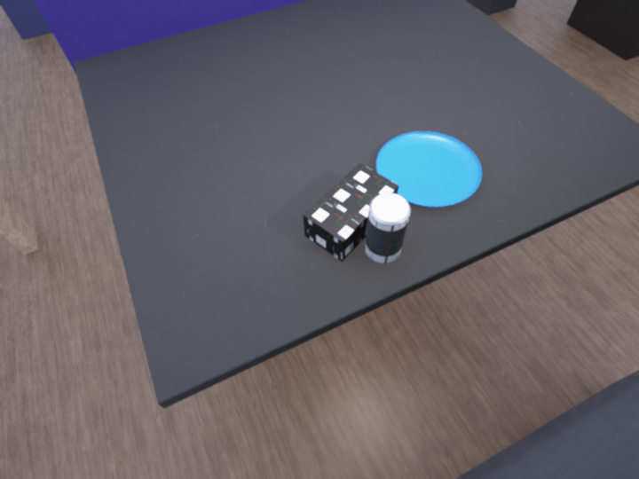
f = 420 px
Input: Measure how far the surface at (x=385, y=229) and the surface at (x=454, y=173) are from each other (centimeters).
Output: approximately 29.3 cm
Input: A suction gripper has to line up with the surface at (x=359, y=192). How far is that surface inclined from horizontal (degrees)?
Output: approximately 0 degrees
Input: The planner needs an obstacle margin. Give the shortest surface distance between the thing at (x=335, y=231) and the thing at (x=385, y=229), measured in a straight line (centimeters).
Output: approximately 0.6 cm
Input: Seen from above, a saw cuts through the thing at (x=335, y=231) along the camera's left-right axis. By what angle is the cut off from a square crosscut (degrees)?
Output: approximately 43 degrees
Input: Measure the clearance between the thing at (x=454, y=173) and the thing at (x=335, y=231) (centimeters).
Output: approximately 1.4 cm
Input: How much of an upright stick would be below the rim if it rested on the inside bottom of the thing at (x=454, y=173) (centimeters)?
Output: approximately 1.2 cm
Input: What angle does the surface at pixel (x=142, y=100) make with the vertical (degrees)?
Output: approximately 90 degrees
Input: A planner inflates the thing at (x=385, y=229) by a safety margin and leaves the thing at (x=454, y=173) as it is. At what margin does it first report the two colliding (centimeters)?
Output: approximately 8.0 cm
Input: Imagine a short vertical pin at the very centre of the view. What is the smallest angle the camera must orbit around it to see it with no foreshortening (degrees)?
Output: approximately 55 degrees
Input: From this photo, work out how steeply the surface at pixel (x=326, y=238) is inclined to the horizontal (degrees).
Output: approximately 90 degrees
